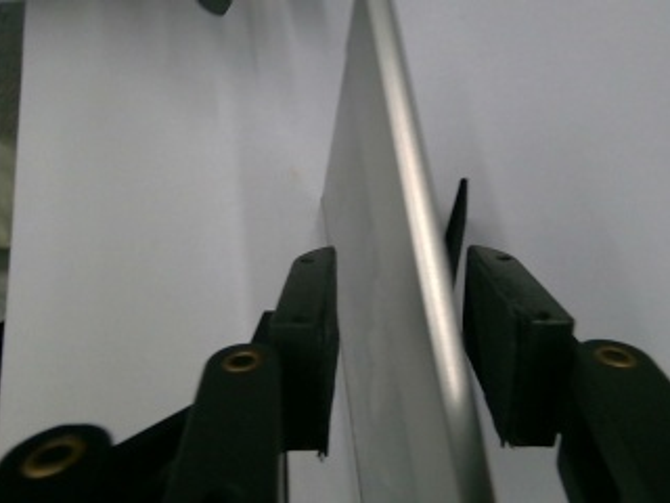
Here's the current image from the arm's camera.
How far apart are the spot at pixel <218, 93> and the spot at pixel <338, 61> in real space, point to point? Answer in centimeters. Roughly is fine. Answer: My estimate is 7 centimeters.
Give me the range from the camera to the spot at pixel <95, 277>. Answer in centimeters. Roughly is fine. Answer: I'd estimate 25 centimeters.
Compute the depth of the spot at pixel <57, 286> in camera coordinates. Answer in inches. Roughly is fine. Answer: About 10 inches.
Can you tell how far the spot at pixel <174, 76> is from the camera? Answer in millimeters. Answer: It's 284 millimeters away.
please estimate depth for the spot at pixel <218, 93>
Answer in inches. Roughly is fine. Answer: Roughly 11 inches.
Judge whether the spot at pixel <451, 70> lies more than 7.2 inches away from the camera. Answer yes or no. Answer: Yes
